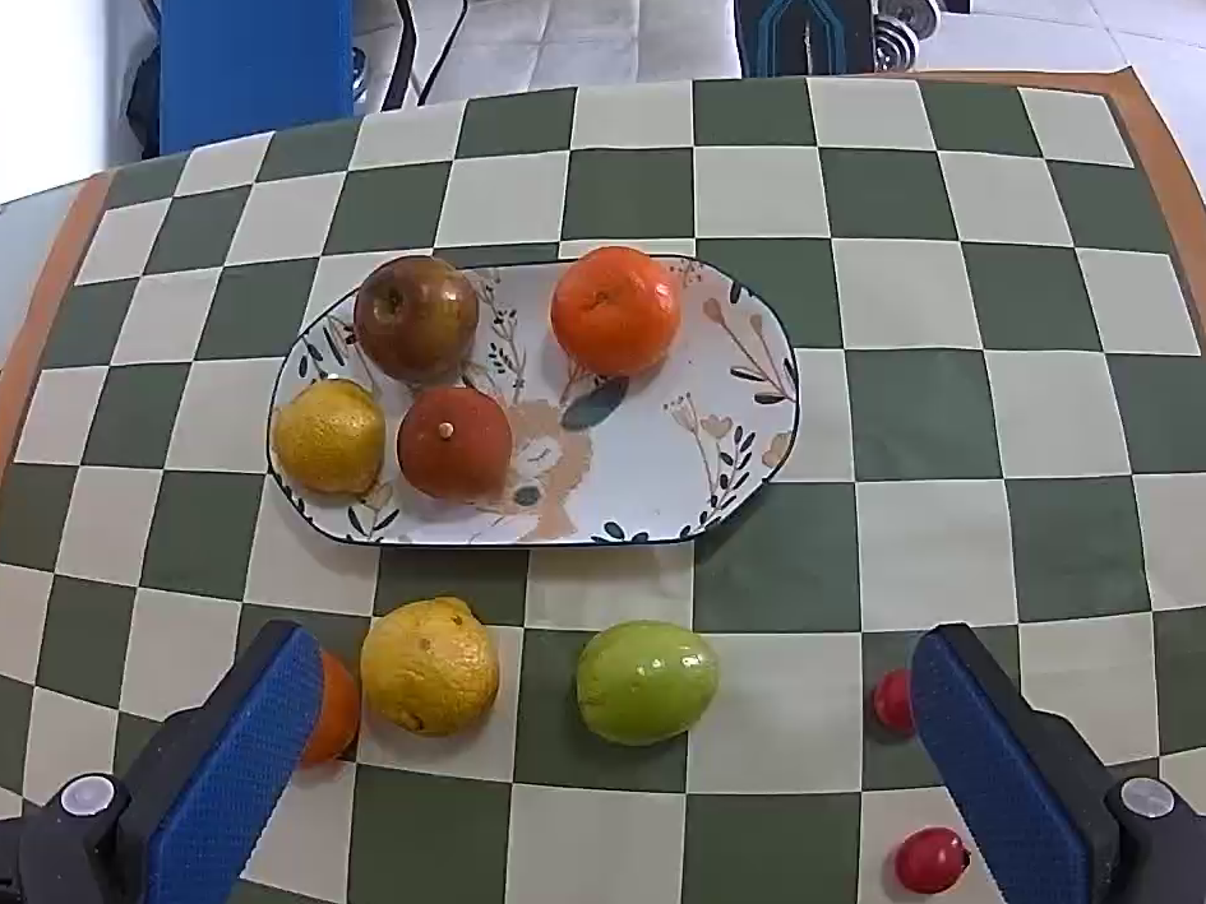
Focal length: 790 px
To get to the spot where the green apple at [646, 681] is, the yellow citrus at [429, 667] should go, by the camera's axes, 8.6 centimeters to the right, 0.4 centimeters down and 0.1 centimeters back.
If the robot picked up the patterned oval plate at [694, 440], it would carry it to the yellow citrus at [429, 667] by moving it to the left in the frame.
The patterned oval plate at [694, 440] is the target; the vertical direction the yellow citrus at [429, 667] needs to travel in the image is up.
